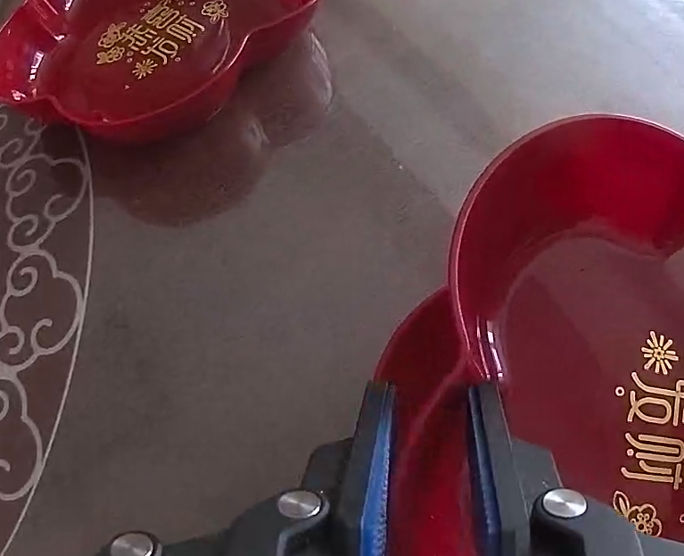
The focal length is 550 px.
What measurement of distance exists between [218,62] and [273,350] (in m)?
0.14

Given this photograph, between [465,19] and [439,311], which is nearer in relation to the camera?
[439,311]

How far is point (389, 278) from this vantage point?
0.681 ft

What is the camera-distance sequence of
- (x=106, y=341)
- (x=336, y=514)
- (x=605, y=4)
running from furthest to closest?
(x=605, y=4)
(x=106, y=341)
(x=336, y=514)

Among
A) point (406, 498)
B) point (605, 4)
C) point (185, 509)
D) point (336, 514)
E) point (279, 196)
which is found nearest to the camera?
point (336, 514)

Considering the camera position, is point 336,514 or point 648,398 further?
point 648,398

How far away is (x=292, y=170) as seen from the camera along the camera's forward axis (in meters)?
0.23

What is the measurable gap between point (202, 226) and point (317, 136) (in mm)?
63

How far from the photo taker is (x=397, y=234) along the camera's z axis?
0.705 ft

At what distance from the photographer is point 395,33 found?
259 mm

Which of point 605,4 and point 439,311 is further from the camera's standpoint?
point 605,4

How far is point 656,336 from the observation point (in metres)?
0.14

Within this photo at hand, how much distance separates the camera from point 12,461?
0.18 metres

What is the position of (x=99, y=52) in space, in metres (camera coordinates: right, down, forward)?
(-0.134, -0.117, 0.257)

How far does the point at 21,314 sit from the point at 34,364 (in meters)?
0.02

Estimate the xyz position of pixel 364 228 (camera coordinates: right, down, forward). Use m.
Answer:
(0.009, -0.020, 0.217)

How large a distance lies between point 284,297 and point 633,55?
0.733ft

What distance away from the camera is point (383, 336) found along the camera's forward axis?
7.84 inches

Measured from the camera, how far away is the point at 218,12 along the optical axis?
10.29 inches

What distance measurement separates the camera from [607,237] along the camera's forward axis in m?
0.16

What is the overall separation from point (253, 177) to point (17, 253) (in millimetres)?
117

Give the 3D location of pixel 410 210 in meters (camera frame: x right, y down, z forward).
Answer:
(0.027, -0.027, 0.218)
